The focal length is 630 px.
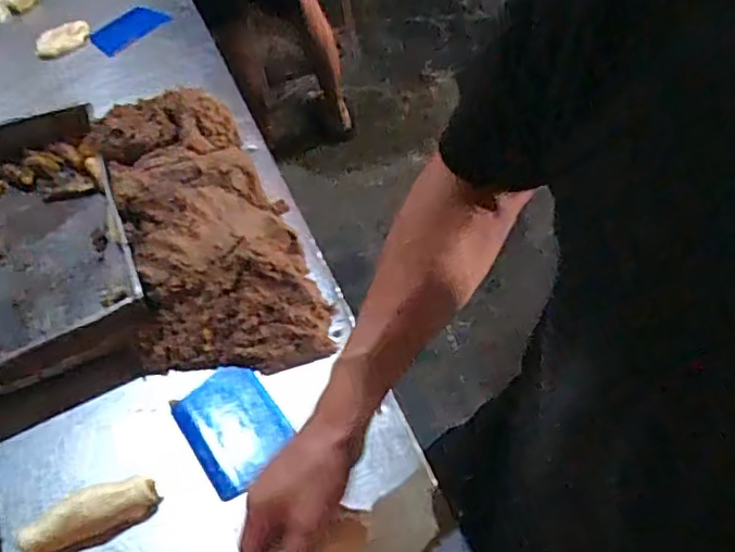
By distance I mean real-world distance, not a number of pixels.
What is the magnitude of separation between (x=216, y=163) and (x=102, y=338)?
0.223 m

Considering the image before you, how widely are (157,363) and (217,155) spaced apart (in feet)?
0.792

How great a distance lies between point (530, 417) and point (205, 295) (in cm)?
33.7

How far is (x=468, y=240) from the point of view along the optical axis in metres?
0.467

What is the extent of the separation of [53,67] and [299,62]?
1.399 metres

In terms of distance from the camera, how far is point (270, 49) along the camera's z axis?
84.65 inches

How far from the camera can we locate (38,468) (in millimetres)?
559

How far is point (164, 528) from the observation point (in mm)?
532

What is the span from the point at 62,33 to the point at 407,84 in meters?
1.424

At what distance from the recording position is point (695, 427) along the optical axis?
0.579 metres

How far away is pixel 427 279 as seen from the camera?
460 millimetres

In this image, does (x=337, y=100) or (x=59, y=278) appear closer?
(x=59, y=278)

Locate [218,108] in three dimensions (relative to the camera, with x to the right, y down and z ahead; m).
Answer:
(-0.182, -0.205, 0.769)

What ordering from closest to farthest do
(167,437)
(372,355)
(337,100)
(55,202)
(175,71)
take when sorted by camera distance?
1. (372,355)
2. (167,437)
3. (55,202)
4. (175,71)
5. (337,100)

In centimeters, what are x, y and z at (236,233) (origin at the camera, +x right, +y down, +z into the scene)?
(-13.7, -4.5, 65.8)

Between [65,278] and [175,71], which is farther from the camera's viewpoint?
[175,71]

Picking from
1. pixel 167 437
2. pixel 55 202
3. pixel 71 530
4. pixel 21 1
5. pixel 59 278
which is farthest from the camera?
pixel 21 1

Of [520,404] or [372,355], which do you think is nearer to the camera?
[372,355]

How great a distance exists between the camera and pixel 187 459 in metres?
0.563

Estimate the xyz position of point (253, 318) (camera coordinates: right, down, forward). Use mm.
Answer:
(-111, 42, 611)

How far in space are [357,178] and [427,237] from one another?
1.593m

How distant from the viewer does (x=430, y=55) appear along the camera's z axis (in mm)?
2487

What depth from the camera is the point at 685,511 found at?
1.846 ft
